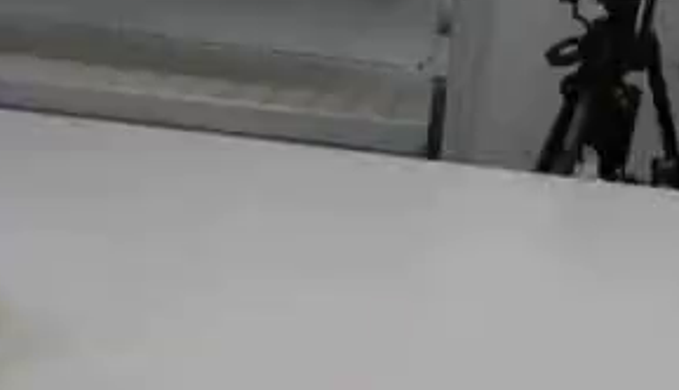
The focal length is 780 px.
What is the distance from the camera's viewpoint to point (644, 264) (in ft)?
1.641

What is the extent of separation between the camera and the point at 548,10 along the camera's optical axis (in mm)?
1455

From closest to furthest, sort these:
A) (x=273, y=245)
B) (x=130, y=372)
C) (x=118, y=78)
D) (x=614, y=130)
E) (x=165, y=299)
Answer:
(x=130, y=372), (x=165, y=299), (x=273, y=245), (x=614, y=130), (x=118, y=78)

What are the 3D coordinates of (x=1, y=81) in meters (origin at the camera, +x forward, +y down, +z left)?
(1.162, -0.149, 0.442)

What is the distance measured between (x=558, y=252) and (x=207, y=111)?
700 millimetres

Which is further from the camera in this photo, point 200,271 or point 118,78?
point 118,78

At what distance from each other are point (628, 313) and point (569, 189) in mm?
227

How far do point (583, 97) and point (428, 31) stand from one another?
1.293ft

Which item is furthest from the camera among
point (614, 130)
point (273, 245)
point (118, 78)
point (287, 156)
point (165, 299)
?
point (118, 78)

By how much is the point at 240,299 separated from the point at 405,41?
1023 mm

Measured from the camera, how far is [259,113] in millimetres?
1101

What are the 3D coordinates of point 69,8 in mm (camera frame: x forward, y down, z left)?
(1499, -321, 457)

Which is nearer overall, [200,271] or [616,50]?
[200,271]

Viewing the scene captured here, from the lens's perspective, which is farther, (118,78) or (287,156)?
(118,78)

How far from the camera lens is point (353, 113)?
3.526ft

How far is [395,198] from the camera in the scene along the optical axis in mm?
599

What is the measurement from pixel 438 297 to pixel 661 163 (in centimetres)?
80.8

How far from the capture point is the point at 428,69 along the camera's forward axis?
1.392 meters

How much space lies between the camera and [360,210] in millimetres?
567

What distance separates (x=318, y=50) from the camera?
56.14 inches

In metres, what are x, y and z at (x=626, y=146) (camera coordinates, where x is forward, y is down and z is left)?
(1.019, -0.068, -0.389)

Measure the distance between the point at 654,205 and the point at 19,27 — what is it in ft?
3.920

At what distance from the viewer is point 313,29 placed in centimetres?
141.8
